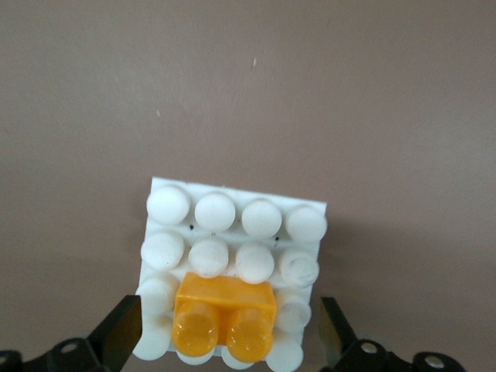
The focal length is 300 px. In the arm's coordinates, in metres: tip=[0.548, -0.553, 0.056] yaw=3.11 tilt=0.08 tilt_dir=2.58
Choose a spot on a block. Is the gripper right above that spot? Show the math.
Block: at (229, 255)
Spot straight below the gripper: (231, 267)
Gap right in the image ~ 0.000 m
Gap up in the image ~ 0.008 m
Image right, in the arm's axes = (cos(yaw), sin(yaw)) = (cos(3.11), sin(3.11)) = (-1.000, 0.032)
Image up, in the arm's axes = (-sin(yaw), cos(yaw)) = (-0.032, -1.000)
Move = gap right * image right + gap up * image up = 0.000 * (-1.000, 0.032) + 0.008 * (-0.032, -1.000) = (0.000, -0.008) m
New position = tip + move = (0.548, -0.553) + (0.000, -0.008) = (0.548, -0.561) m
Length of the move = sqrt(0.000**2 + (-0.008)**2) = 0.008 m
Lined up (within 0.02 m)? 0.008 < 0.02, so yes
